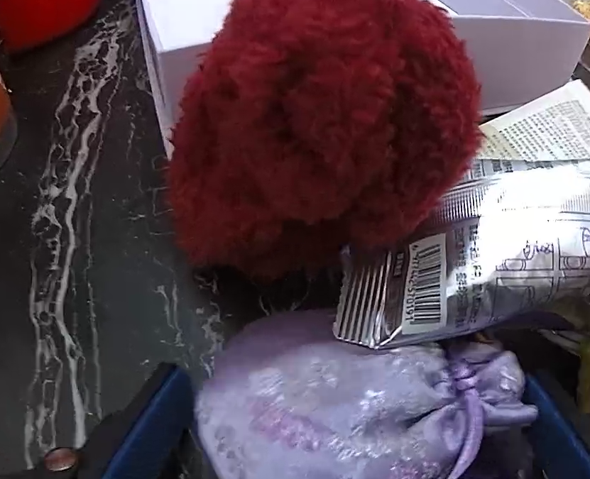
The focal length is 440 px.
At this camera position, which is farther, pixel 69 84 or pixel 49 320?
pixel 69 84

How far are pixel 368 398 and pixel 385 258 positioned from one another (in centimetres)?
3.5

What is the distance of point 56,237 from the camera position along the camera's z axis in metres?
0.152

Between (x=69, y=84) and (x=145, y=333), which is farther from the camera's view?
(x=69, y=84)

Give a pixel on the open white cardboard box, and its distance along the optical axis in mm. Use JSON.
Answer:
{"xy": [493, 1], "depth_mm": 240}

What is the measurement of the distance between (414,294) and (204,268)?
0.078 metres

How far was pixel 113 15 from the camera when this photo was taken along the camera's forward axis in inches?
10.47

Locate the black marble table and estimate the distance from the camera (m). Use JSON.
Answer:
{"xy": [67, 206], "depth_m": 0.161}

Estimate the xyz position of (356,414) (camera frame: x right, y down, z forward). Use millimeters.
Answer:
(11, 34, 80)

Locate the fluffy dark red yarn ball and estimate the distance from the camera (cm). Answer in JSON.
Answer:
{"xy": [323, 107], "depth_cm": 6.6}

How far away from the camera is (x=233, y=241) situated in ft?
0.376

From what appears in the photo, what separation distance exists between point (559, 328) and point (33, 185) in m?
0.210

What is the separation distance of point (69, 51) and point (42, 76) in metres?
0.029

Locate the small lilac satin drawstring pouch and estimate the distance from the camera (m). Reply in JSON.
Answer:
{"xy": [330, 441], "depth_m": 0.077}

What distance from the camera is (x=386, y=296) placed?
97mm

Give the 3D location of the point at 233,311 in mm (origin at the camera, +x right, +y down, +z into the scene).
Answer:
(-20, 23, 137)

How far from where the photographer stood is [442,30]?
0.070 m

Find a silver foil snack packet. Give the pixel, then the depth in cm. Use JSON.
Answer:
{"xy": [522, 256], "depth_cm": 9.1}

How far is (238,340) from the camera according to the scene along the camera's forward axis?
10.6 cm

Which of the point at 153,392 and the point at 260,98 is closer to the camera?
the point at 260,98

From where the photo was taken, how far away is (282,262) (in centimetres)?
12.4

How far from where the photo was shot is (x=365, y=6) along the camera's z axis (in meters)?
0.062
